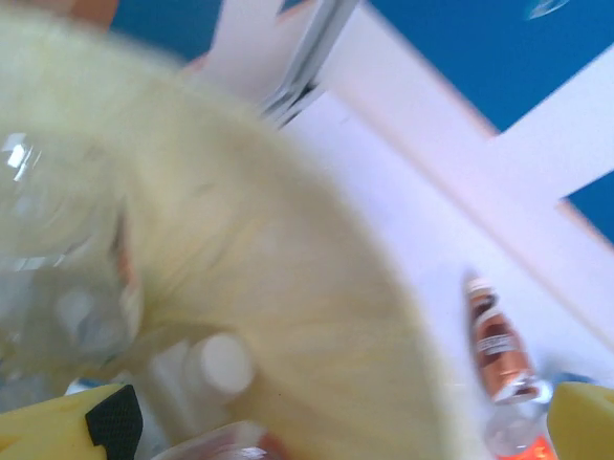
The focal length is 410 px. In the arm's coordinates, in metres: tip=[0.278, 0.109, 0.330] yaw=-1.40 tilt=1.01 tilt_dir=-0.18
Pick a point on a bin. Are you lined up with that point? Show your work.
Bin: at (253, 246)
Spot straight below the gripper: (225, 432)
Error right in the picture: about -0.003 m
Error up in the picture: about 0.076 m
Picture right, in the arm's axes = (cos(yaw), sin(yaw)) = (cos(-1.40), sin(-1.40)) = (0.170, -0.985)
Picture up, in the arm's axes = (-sin(yaw), cos(yaw)) = (0.985, 0.170)
Move = error right * picture right + error up * picture up = -0.003 * (0.170, -0.985) + 0.076 * (0.985, 0.170) = (0.074, 0.016) m
Target = tip + move = (0.278, 0.109) + (0.074, 0.016) = (0.352, 0.125) m
Length of the move = sqrt(0.074^2 + 0.016^2) = 0.076 m
Lined up (within 0.02 m)? 0.076 >= 0.02, so no
